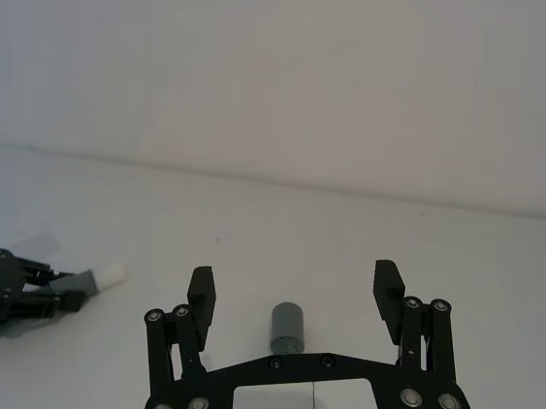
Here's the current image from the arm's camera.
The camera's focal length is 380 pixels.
**What's the as-the-crow-flies distance from the surface at (176,172) to the surface at (404,206)?**
34.5 centimeters

**Say the depth of the surface at (176,172).**
60.0 centimeters

**Estimate how far from the lens the surface at (498,266) is.**
42.2 centimeters

**Can you estimate how far the surface at (315,116) is from the surface at (102,387)?**
39.0 centimeters

**How far are the surface at (250,181) and the surface at (419,213) from each other?**
24.1 centimeters

**Of the surface at (404,206) and the surface at (102,387), which one is farther from the camera?**
the surface at (404,206)

